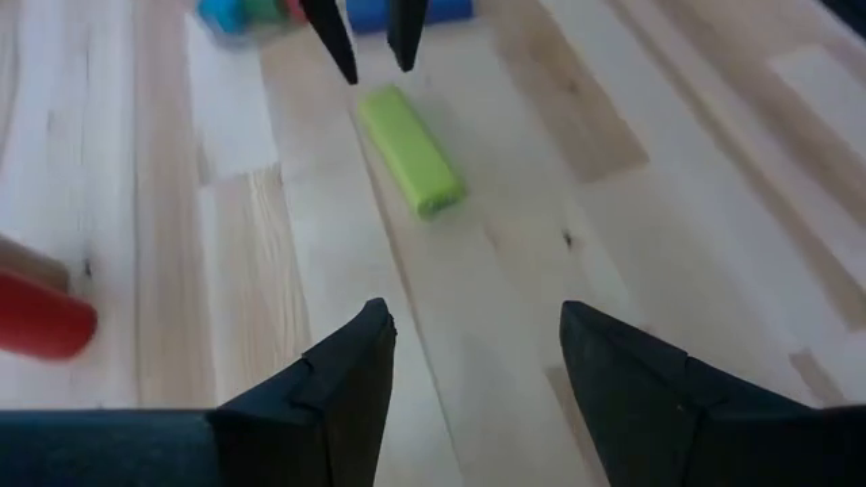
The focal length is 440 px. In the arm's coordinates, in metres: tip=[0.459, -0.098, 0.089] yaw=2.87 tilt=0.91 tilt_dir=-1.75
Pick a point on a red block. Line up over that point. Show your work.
Red block: pixel (41, 325)
Where the gripper would land: (487, 396)
Error right in the image: about -0.179 m
Error up in the image: about 0.026 m
Image right, in the arm's axes = (cos(yaw), sin(yaw)) = (cos(2.87), sin(2.87)) = (-0.963, 0.268)
Image up, in the arm's axes = (-sin(yaw), cos(yaw)) = (-0.268, -0.963)
Move = error right * image right + error up * image up = -0.179 * (-0.963, 0.268) + 0.026 * (-0.268, -0.963) = (0.165, -0.073) m
Goal = tip + move = (0.459, -0.098) + (0.165, -0.073) = (0.624, -0.171) m
Distance to move = sqrt(0.165^2 + (-0.073)^2) = 0.180 m
Lined up to begin with (within 0.02 m)? 0.180 >= 0.02, so no
